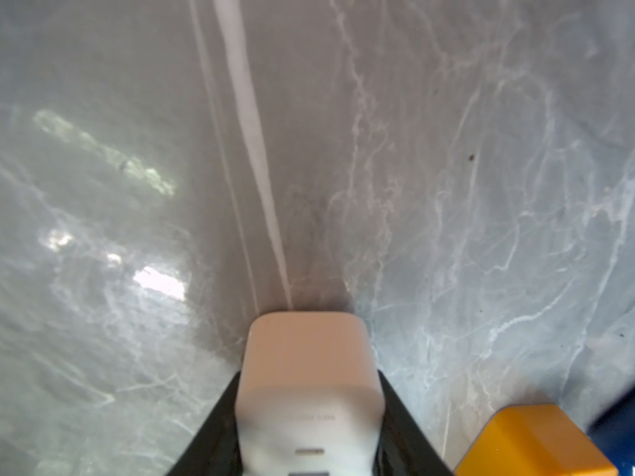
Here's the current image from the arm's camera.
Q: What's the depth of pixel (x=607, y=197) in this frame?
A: It's 10.0 cm away.
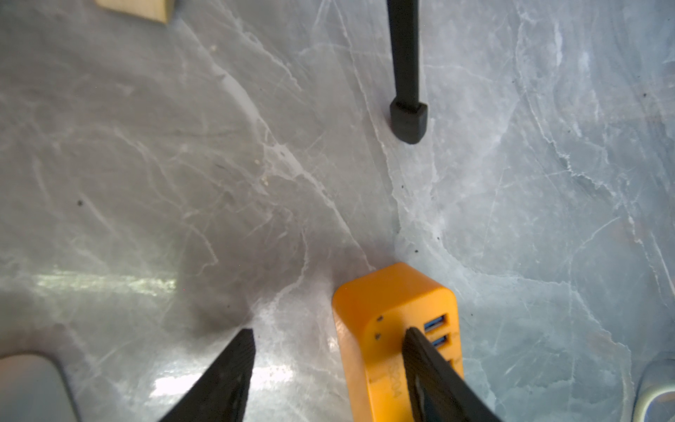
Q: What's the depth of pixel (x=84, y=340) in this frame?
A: It's 8.6 cm away.
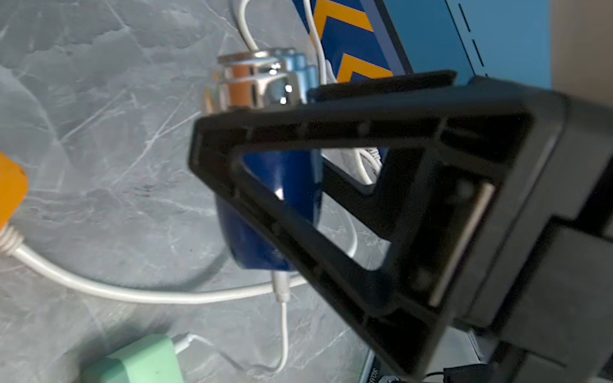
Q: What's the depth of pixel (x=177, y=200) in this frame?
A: It's 27.5 cm away.
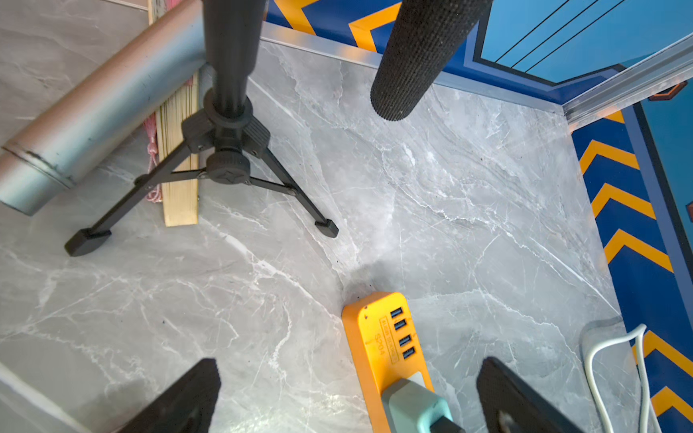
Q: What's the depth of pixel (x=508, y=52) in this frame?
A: It's 38.3 cm away.
